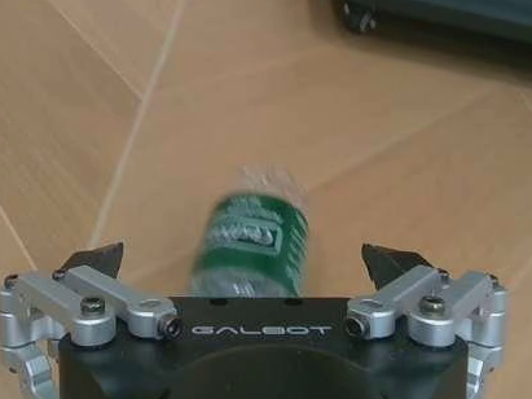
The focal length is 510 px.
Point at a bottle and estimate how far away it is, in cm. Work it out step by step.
Pixel: (255, 237)
Edges: (205, 233), (307, 233)
Apparent span = 307 - 205 = 102 px
Real span ≈ 5.6 cm
Distance from the camera = focal length · real span / apparent span = 510 · 5.6 / 102 = 28.0 cm
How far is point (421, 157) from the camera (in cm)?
44.4
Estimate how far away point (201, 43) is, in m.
0.509
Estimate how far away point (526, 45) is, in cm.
67.3
